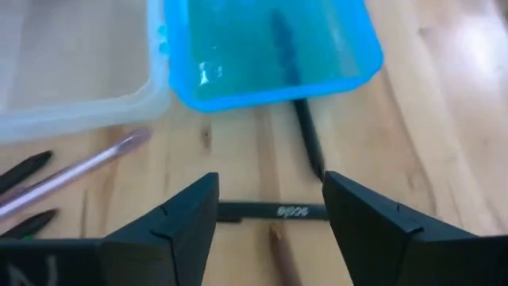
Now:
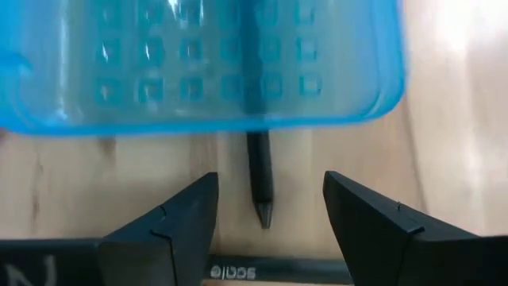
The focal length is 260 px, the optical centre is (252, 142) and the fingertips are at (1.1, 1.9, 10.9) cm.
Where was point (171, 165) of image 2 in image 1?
[246, 145]
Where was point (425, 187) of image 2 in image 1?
[417, 152]
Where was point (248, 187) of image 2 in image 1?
[304, 151]
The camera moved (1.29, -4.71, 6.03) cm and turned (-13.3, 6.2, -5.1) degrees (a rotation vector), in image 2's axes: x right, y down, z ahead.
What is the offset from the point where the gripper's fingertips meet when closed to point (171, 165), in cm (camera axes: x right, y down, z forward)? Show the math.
In image 1: (246, 145)
Lens distortion: small
With the camera's turn undone = (246, 145) rotated by (13.3, -6.2, 5.1) degrees = (220, 82)
Disparity in y = 82 - 165 = -83 px
Pixels from centre = 82 - 142 = -60 px
Depth = (focal length × move down - pixels from centre × move ahead) / disparity = (260 × (-4.71) - (-60) × 6.03) / (-83) = (-1224.6 - (-361.8)) / (-83) = -862.8 / (-83) = 10.4 cm
Right of the camera = (x - centre x) × depth / focal length = (171 - 252) × 10.4 / 260 = -3.2 cm
Down from the camera = (y - centre y) × depth / focal length = (165 - 142) × 10.4 / 260 = 0.9 cm
Offset = (right, down, depth) - fingertips = (-3.2, 0.9, 10.4) - (1.1, 1.9, 10.9) = (-4.3, -1.0, -0.5) cm
Between the fingers? maybe
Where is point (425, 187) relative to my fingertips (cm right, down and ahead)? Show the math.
In image 1: (417, 152)
Lens distortion: small
With the camera's turn undone = (417, 152) rotated by (13.3, -6.2, 5.1) degrees = (383, 105)
Disparity in y = 105 - 187 = -82 px
Pixels from centre = 105 - 142 = -37 px
Depth = (focal length × move down - pixels from centre × move ahead) / disparity = (260 × (-4.71) - (-37) × 6.03) / (-82) = (-1224.6 - (-223.11)) / (-82) = -1001.49 / (-82) = 12.2 cm
Right of the camera = (x - centre x) × depth / focal length = (425 - 252) × 12.2 / 260 = 8.1 cm
Down from the camera = (y - centre y) × depth / focal length = (187 - 142) × 12.2 / 260 = 2.1 cm
Offset = (right, down, depth) - fingertips = (8.1, 2.1, 12.2) - (1.1, 1.9, 10.9) = (7.0, 0.2, 1.3) cm
Between the fingers? no
